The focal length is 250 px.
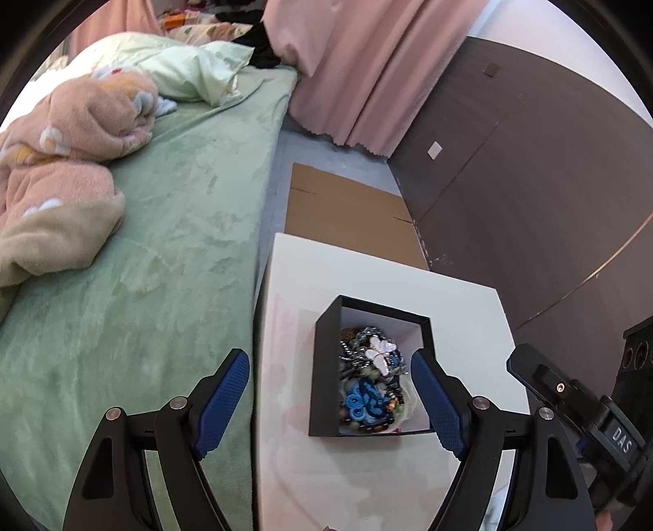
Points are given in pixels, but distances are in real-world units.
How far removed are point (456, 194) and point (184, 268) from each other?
3.653 ft

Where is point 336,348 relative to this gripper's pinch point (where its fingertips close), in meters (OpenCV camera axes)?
(0.006, 0.013, 0.053)

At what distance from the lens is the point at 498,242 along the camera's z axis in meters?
0.748

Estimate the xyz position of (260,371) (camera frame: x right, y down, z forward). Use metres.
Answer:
(-0.059, 0.076, 0.205)

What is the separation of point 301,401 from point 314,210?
3.025 feet

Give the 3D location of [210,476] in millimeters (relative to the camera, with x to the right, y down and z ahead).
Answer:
(-92, 150, 137)

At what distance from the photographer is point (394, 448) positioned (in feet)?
0.673

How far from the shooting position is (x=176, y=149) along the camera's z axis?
31.5 cm

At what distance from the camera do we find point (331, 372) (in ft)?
0.590

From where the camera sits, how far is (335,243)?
3.160 ft

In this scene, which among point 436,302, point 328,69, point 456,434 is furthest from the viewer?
point 328,69

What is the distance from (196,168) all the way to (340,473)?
0.419 meters

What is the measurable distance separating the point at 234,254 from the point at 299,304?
0.090 meters

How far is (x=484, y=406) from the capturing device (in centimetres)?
6.7

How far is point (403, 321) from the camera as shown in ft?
0.775

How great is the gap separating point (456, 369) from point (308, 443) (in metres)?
0.215

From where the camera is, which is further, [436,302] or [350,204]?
[350,204]

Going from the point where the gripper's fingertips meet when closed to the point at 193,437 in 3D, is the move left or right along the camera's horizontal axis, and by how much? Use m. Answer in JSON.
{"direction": "left", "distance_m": 0.041}

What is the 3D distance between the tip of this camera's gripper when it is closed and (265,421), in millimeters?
106

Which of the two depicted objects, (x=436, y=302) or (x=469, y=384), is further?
(x=436, y=302)

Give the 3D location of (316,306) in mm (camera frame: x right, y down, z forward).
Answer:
(-13, 23, 262)

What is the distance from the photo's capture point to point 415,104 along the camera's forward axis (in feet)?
3.855

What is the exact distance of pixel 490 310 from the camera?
386mm

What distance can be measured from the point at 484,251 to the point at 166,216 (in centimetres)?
96.5

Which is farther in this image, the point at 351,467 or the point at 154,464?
the point at 351,467

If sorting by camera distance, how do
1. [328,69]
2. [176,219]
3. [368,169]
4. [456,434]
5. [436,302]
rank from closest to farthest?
[456,434]
[176,219]
[436,302]
[328,69]
[368,169]

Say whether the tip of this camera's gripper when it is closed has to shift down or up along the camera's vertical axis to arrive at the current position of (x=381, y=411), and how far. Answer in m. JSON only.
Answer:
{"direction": "down", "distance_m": 0.068}
